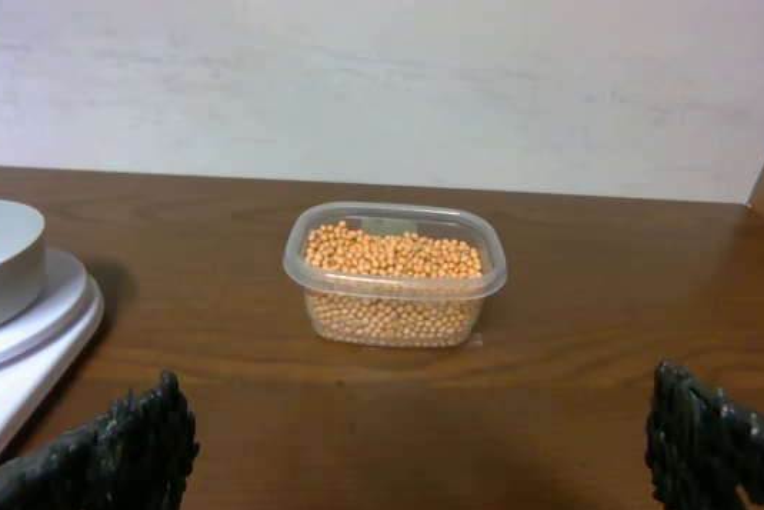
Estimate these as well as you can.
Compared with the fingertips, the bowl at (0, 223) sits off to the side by 11 inches to the left.
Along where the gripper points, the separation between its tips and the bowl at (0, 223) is 9 inches.
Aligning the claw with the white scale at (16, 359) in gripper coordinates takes 9 inches to the left and 4 inches down.
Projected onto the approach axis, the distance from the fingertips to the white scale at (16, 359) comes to 6 inches.
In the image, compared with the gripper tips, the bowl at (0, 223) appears higher.
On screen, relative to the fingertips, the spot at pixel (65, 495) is lower.
